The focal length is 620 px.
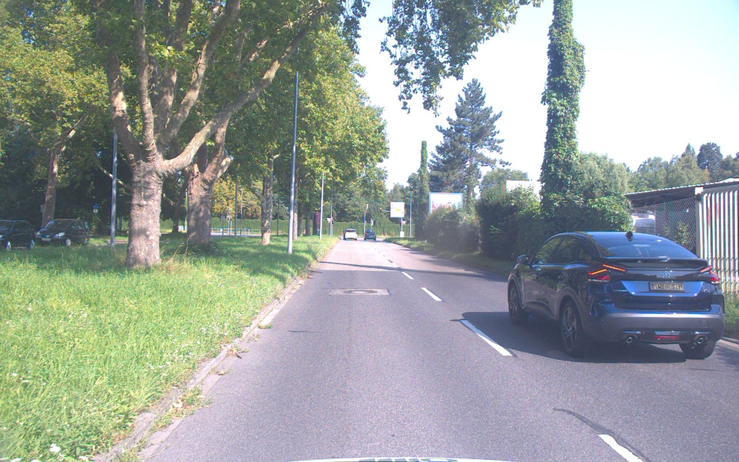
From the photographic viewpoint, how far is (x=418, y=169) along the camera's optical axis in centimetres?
7247

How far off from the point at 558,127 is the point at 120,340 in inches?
624

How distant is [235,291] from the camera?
10756mm

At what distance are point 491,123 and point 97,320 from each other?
223ft

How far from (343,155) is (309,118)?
6.44 metres

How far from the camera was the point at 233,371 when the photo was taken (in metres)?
6.56

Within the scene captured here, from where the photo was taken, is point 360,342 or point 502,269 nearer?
point 360,342

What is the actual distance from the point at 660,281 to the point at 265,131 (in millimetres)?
23933

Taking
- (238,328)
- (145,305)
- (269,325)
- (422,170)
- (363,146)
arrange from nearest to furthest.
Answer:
(145,305), (238,328), (269,325), (363,146), (422,170)

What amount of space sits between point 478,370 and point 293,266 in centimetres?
1275

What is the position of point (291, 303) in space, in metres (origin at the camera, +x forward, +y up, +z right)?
(12.98, -1.52, -1.76)

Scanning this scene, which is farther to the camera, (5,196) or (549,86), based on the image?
(5,196)

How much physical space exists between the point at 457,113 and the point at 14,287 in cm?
6823

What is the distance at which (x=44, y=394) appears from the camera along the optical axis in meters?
4.34

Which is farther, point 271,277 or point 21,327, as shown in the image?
point 271,277

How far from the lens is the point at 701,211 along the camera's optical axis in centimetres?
1215

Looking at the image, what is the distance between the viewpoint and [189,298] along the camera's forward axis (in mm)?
8153

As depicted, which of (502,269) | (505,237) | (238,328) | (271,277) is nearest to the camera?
(238,328)

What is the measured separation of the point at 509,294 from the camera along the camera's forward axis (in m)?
15.1

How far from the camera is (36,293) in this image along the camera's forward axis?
26.3 feet

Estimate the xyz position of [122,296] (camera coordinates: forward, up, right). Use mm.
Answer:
(8144, -868, -3321)

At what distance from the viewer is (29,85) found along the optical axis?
3776cm

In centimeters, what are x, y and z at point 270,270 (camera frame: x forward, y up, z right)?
(1618, -106, -275)
